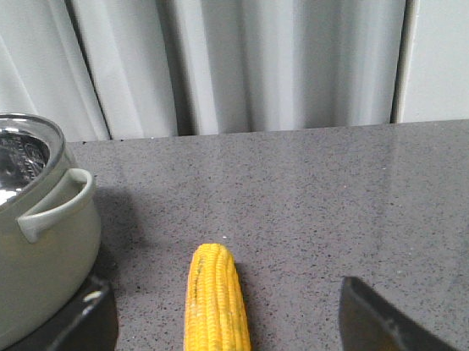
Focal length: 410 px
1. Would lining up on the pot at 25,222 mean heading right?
No.
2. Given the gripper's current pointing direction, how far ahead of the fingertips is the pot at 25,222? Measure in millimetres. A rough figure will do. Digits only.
185
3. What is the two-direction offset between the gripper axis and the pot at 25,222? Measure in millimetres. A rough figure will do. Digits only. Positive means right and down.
-146, 57
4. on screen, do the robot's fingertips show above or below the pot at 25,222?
Below.
